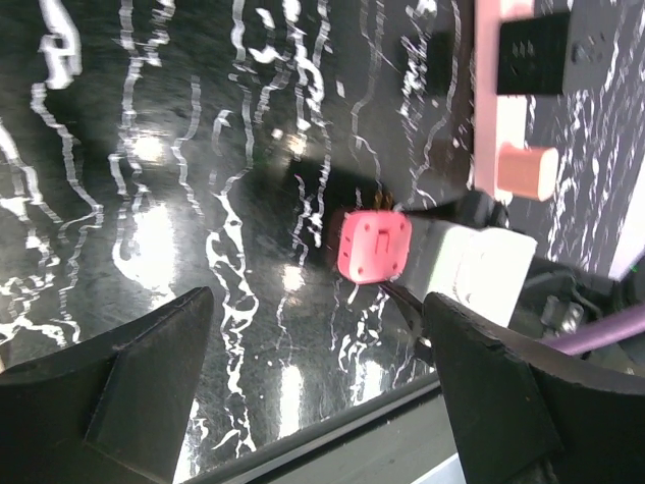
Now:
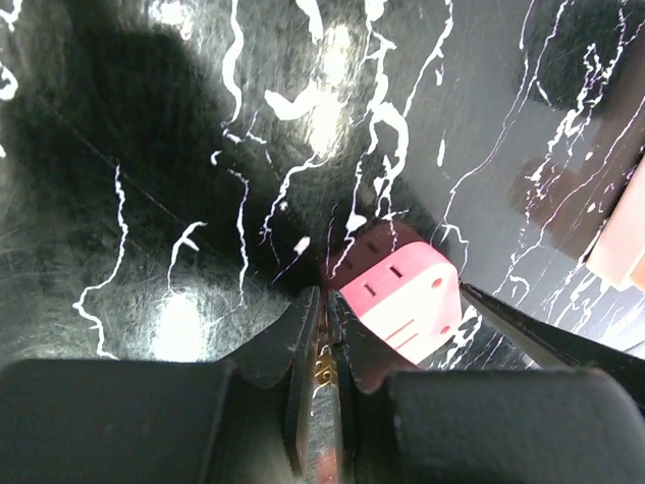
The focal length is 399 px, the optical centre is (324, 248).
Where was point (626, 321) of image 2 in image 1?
hidden
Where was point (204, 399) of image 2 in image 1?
on the gripper
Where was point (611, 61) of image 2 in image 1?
[421, 47]
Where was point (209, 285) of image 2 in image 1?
[233, 150]
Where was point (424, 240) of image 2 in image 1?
[346, 145]
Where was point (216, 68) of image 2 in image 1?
[232, 37]
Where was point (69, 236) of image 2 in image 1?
[175, 108]
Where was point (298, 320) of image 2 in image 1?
on the gripper
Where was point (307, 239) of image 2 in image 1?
[279, 131]
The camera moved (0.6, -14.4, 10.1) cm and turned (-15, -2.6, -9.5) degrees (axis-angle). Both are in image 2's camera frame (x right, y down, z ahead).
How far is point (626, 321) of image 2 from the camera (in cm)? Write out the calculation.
Match in image 1: hidden, so can't triangulate
Estimated depth ≈ 44.6 cm
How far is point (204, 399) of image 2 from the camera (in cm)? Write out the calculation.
Match in image 1: it moves with the camera, so can't triangulate
Estimated depth ≈ 4.1 cm
